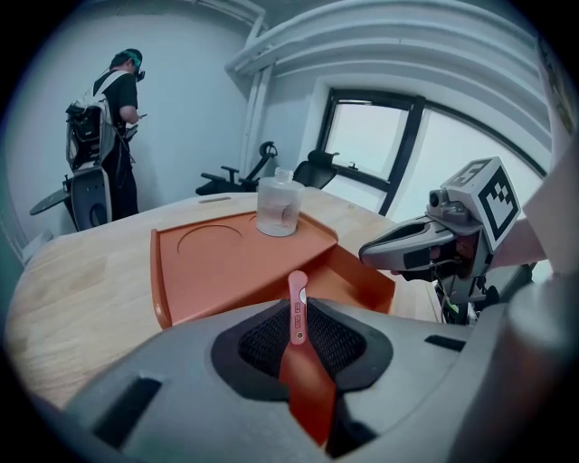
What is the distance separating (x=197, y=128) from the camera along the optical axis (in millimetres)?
1253

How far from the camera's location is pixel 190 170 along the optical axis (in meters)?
1.461

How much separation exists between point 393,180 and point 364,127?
2.057 ft

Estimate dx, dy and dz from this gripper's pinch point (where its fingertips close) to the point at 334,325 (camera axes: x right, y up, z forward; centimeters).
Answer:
(1.7, -0.3, -3.9)

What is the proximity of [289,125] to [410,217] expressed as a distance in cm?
155.0

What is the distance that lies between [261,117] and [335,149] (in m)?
1.085

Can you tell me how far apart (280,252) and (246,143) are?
183.8 cm

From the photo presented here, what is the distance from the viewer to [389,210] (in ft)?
3.686

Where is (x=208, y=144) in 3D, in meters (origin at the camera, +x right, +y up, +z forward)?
(-1.108, 1.163, 1.453)

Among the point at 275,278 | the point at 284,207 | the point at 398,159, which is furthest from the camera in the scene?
the point at 398,159

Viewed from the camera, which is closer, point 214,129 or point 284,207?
point 284,207

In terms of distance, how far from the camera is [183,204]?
1.200 ft

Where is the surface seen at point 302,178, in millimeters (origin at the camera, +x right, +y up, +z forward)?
(91, 494, 1204)

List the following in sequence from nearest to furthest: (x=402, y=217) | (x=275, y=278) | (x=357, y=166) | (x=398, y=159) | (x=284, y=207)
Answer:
(x=275, y=278)
(x=284, y=207)
(x=398, y=159)
(x=402, y=217)
(x=357, y=166)

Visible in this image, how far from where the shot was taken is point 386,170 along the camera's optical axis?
1081mm

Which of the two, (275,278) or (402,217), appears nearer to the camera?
(275,278)

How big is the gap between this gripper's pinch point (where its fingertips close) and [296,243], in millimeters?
93

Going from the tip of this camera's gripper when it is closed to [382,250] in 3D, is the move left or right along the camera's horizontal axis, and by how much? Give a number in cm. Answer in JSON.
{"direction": "right", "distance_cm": 9.3}

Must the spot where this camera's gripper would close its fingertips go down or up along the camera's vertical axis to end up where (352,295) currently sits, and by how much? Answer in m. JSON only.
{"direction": "down", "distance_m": 0.052}

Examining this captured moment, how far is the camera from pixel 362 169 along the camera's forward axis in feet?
4.070

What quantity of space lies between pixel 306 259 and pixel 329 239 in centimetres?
7.2

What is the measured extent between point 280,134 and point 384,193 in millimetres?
1294

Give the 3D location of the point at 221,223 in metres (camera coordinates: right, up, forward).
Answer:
(-0.108, 0.013, 0.194)

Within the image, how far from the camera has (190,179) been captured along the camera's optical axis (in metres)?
1.519

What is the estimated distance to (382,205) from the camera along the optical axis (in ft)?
3.708

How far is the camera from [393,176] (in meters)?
1.004
